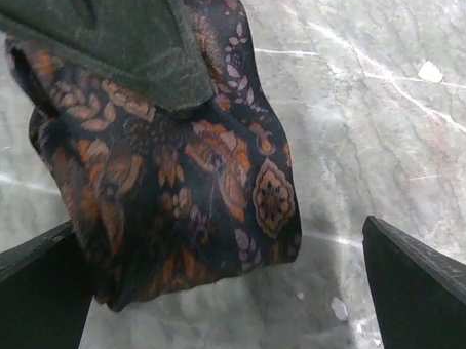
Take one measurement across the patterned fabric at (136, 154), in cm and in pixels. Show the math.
True size ≈ 6.3 cm
Edges: (54, 178), (275, 114)
Size in the image = sqrt((275 - 54)^2 + (178 - 114)^2) = 230 px
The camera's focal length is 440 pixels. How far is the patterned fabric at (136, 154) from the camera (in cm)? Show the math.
Distance = focal length * true size / size in the image = 440 * 6.3 / 230 = 12.1 cm
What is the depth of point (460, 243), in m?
0.174
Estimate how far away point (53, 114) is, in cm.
11.6
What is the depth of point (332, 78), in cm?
19.0
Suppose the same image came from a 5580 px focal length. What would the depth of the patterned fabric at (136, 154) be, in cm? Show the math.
Distance = focal length * true size / size in the image = 5580 * 6.3 / 230 = 152.8 cm
